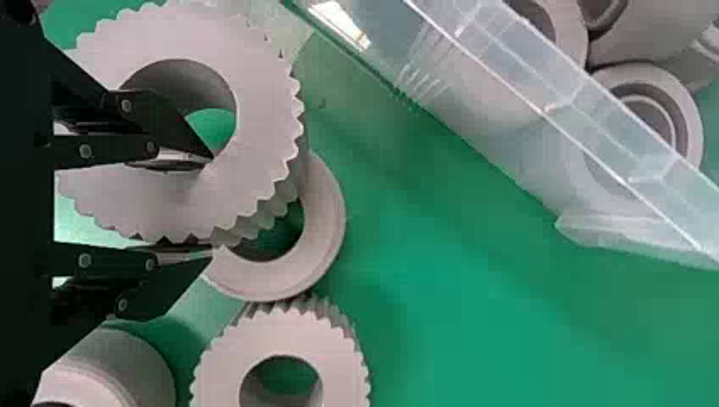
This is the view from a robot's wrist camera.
Prompt: Which is the more faraway one, pixel x=46, y=375 or pixel x=477, y=216?
Response: Pixel x=477, y=216

Prompt: Can you tell me whether pixel x=363, y=246 or pixel x=660, y=182 is closer to the camera?
Response: Pixel x=660, y=182

Prompt: please estimate depth for pixel x=692, y=326
Don't use digits.
Response: Twenty-nine centimetres

Prompt: Judging by depth only, is pixel x=663, y=148 nearer to the viewer than pixel x=596, y=379? Write 1 for yes and 0 for no.
Response: 1

Prompt: Q: distance between pixel x=692, y=326 and pixel x=363, y=246? Don't use digits.
Response: Twenty-eight centimetres

